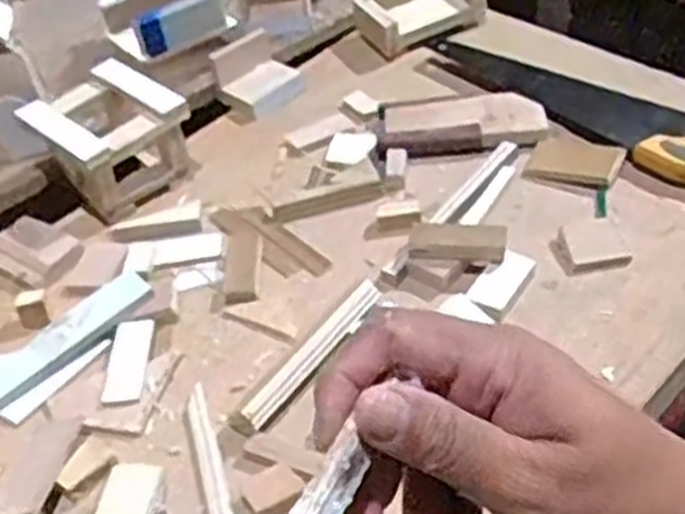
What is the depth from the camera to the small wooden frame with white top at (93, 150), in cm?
84.7
